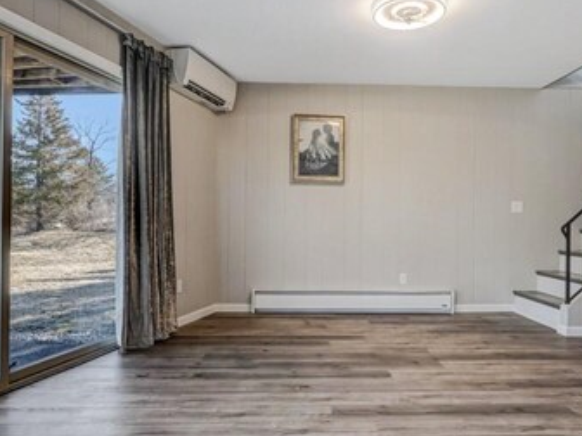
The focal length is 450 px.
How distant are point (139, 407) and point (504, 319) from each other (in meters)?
3.82

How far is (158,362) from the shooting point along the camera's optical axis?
10.9 feet

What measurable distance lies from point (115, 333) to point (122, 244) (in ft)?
2.42

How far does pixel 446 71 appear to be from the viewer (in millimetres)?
4649

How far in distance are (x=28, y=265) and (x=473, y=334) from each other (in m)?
3.65

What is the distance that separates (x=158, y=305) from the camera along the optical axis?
3.82 metres

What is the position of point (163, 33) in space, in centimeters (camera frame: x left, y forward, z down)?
(107, 379, -156)

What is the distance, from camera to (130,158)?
3591 millimetres

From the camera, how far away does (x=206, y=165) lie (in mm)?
5019

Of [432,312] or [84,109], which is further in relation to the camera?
[432,312]

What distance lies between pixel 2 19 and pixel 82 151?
1063 millimetres

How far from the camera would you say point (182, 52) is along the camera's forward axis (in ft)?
13.3

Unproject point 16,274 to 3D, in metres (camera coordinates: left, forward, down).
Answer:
(1.70, 2.84, 0.35)

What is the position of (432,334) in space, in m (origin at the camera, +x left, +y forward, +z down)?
(-1.30, 4.11, 1.07)

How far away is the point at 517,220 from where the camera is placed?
17.0 ft

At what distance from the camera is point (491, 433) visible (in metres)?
2.18

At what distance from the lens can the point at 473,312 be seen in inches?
200

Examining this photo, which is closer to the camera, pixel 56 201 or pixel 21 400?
pixel 21 400

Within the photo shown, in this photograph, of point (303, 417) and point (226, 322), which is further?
point (226, 322)

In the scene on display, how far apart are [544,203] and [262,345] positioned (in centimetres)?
372

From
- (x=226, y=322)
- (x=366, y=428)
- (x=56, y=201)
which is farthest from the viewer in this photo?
(x=226, y=322)

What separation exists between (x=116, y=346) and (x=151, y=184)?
135cm

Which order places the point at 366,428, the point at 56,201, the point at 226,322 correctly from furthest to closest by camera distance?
the point at 226,322, the point at 56,201, the point at 366,428
